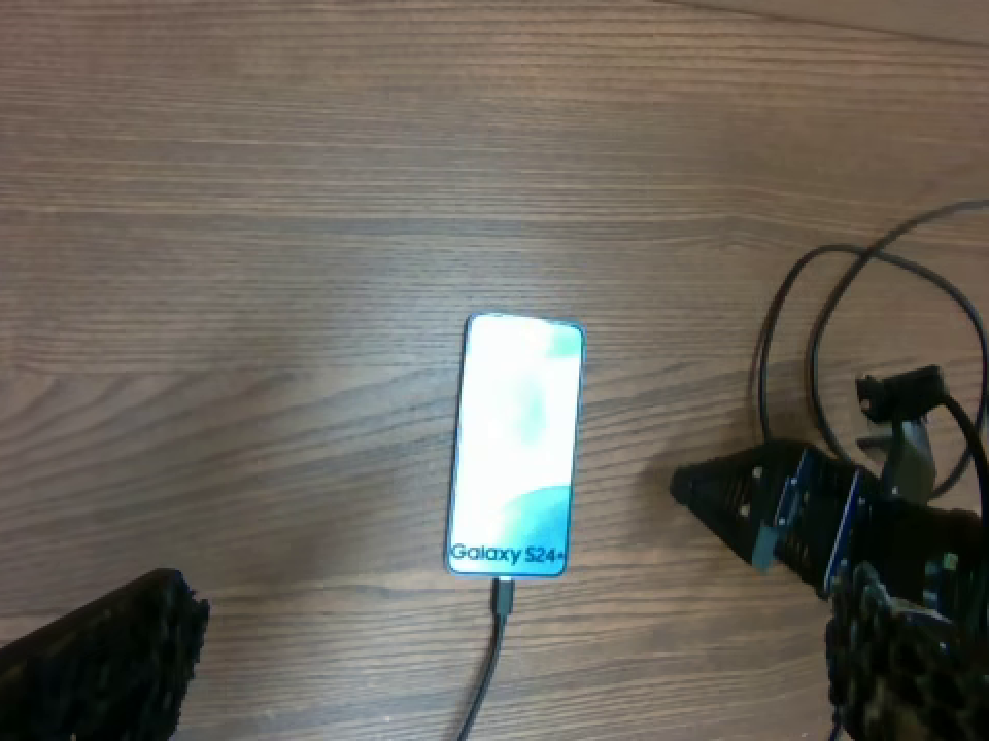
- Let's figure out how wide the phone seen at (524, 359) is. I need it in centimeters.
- For the phone seen at (524, 359), the width is 7.5 cm.
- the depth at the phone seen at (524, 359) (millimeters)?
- The camera is separated from the phone seen at (524, 359) by 417 mm.
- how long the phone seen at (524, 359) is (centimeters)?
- The longest side of the phone seen at (524, 359) is approximately 15.7 cm.
